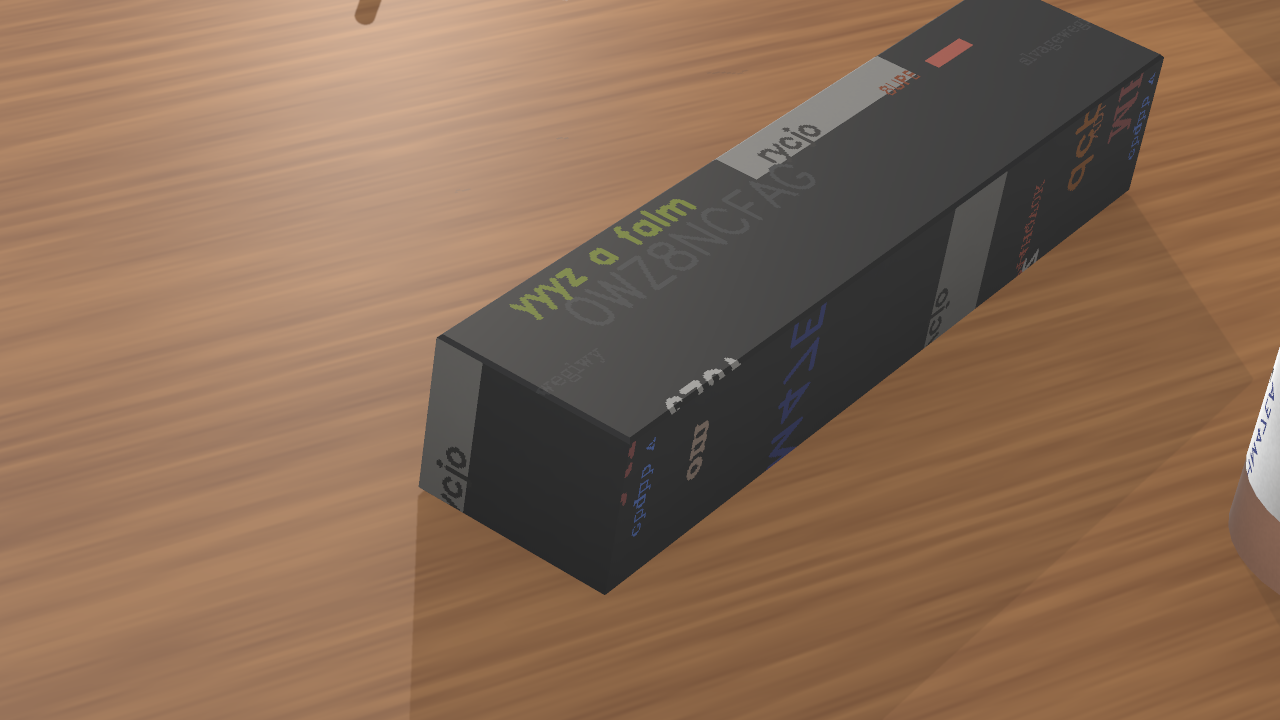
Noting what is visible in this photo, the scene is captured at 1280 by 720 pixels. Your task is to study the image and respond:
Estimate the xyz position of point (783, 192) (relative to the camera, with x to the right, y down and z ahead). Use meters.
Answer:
(0.029, -0.034, 0.660)

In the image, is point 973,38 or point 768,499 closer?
point 768,499

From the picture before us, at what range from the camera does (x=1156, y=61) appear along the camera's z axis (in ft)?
2.384

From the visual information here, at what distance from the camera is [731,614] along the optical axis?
1.993 feet

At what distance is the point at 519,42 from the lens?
2.521 feet

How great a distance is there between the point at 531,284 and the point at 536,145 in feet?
0.382

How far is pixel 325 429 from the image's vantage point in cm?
63.7

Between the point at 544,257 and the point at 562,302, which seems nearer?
the point at 562,302

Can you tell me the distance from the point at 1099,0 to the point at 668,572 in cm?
27.2

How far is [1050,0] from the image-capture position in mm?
821

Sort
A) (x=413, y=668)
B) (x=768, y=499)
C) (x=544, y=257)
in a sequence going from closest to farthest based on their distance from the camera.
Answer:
(x=413, y=668), (x=768, y=499), (x=544, y=257)

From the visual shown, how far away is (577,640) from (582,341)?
0.057 m

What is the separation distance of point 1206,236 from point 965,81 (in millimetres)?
74

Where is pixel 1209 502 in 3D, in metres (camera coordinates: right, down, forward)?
(0.116, 0.029, 0.656)

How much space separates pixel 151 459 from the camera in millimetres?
622

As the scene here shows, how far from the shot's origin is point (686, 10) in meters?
0.792

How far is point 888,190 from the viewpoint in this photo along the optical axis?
0.666 metres

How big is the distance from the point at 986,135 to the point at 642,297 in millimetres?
105

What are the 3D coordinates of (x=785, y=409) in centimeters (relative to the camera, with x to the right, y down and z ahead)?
(2.9, 1.0, 63.8)

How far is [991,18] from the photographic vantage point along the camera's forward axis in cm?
73.1

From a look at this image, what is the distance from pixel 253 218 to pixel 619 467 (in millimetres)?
140

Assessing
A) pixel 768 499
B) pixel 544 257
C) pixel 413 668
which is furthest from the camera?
pixel 544 257

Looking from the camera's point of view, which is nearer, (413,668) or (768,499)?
(413,668)
